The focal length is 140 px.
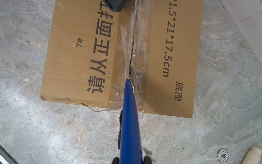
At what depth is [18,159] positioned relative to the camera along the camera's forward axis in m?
0.30

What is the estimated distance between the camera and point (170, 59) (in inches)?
7.77

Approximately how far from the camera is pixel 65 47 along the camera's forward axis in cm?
16.7

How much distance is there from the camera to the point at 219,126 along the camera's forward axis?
1.424ft

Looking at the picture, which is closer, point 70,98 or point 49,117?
point 70,98

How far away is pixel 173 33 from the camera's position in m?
0.20

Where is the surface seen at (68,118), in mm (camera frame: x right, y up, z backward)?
(-154, -85, -334)

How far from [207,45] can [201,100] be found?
16.5 centimetres

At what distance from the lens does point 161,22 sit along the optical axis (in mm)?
200

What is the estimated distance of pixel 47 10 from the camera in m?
0.34

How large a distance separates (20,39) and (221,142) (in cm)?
62.0

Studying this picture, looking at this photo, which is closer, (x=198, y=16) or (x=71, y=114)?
(x=198, y=16)

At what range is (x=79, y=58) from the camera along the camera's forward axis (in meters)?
0.17

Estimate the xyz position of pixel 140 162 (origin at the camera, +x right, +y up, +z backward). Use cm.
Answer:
(0.5, -4.3, -7.6)

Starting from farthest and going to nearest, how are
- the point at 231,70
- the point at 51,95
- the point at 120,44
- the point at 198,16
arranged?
the point at 231,70
the point at 198,16
the point at 120,44
the point at 51,95

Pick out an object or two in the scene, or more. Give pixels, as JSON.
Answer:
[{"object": "clear tape", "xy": [136, 44]}]

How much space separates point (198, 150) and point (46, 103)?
1.449 ft

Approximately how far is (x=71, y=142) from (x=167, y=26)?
32.1cm
